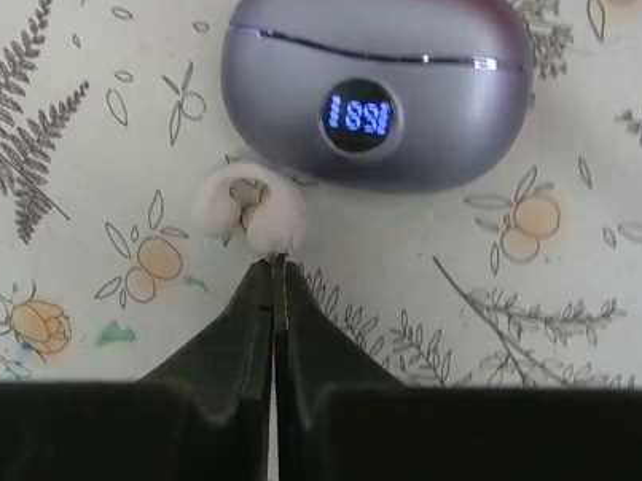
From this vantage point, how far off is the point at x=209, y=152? About 15.6cm.
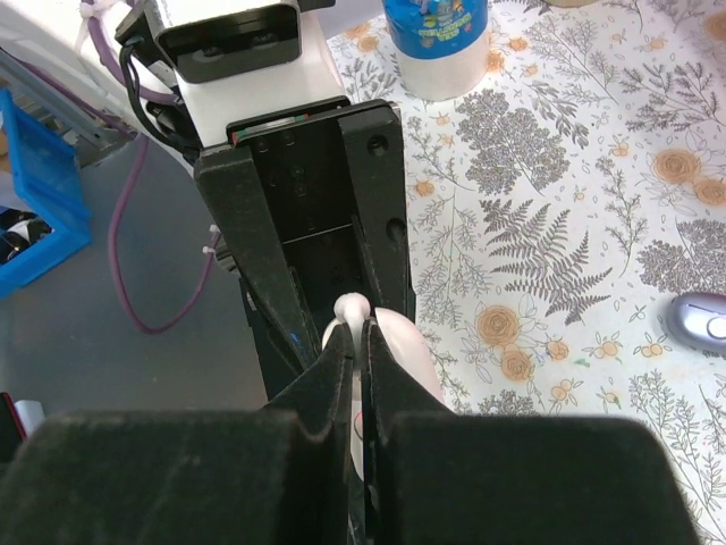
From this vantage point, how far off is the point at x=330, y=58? About 16.8cm.
